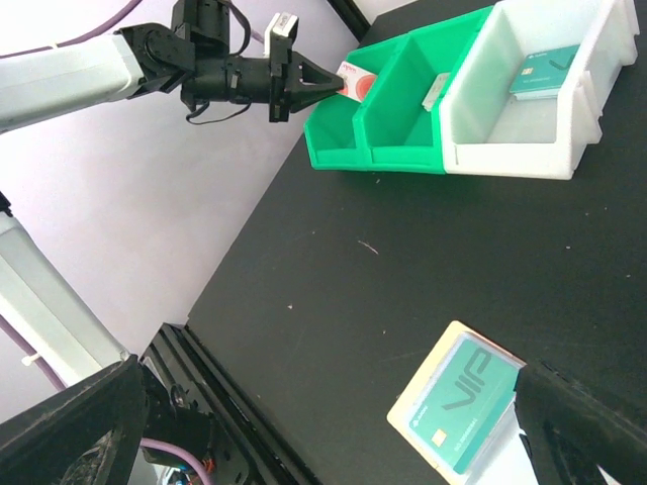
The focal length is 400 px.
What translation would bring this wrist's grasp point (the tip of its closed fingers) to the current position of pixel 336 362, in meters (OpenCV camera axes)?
(0.015, 0.091, 0.319)

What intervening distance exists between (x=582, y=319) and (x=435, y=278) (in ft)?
0.429

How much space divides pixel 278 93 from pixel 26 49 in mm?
371

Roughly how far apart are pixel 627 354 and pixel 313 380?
0.908 feet

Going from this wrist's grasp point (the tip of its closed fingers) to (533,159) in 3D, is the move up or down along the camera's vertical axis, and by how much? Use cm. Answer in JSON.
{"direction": "up", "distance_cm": 10.4}

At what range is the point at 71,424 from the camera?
6.8cm

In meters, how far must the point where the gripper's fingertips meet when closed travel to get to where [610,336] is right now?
0.260

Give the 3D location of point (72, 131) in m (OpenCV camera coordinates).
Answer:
(-0.378, -0.171, 0.598)

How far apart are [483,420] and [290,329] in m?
0.259

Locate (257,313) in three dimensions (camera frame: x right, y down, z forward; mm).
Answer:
(-87, 98, 555)

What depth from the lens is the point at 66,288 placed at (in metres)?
0.371

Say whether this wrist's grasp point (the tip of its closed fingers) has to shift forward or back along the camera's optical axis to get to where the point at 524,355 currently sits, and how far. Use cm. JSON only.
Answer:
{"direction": "forward", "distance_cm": 20.0}

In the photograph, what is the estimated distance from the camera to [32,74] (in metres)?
0.359

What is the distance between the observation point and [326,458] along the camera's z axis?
0.365m

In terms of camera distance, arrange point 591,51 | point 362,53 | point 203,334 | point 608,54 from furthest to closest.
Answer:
point 203,334
point 362,53
point 608,54
point 591,51

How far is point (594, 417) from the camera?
0.220 feet

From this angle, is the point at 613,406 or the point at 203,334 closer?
the point at 613,406

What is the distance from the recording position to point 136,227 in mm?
677

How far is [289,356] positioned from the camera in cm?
46.8

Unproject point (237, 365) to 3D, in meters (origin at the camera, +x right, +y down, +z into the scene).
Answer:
(-0.110, 0.162, 0.527)

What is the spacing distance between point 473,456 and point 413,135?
375 millimetres

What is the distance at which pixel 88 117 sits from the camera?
0.606 metres

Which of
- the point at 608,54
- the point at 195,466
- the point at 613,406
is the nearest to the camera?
the point at 613,406

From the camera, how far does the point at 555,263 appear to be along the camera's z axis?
31.4 centimetres

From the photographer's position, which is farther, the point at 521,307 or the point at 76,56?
the point at 76,56

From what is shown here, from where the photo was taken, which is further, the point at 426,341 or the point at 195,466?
the point at 195,466

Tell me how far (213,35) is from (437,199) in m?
0.340
